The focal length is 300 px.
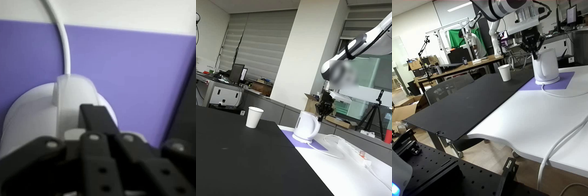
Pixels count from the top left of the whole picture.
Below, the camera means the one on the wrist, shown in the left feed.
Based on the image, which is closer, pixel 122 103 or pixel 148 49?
pixel 148 49

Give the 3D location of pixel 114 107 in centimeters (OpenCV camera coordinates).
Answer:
(1.7, 1.1, 35.8)

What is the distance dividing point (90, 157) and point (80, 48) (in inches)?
8.77

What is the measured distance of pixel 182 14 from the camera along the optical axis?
1.048 feet

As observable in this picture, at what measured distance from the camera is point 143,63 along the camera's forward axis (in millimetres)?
338

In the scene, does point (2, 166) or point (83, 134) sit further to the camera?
point (83, 134)

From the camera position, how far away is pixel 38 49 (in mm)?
312

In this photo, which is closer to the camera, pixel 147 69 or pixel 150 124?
pixel 147 69

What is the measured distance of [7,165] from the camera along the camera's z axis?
0.337 feet

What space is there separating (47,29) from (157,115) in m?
0.162

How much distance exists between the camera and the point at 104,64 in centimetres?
33.2

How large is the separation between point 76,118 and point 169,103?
8.04 inches

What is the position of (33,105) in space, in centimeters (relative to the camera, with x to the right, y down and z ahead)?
(-6.5, 0.7, 30.6)

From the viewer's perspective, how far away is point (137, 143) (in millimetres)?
129

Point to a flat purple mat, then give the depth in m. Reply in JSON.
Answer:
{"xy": [5, 53], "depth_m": 0.309}

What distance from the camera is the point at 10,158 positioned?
4.23 inches

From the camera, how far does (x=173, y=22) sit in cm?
32.2
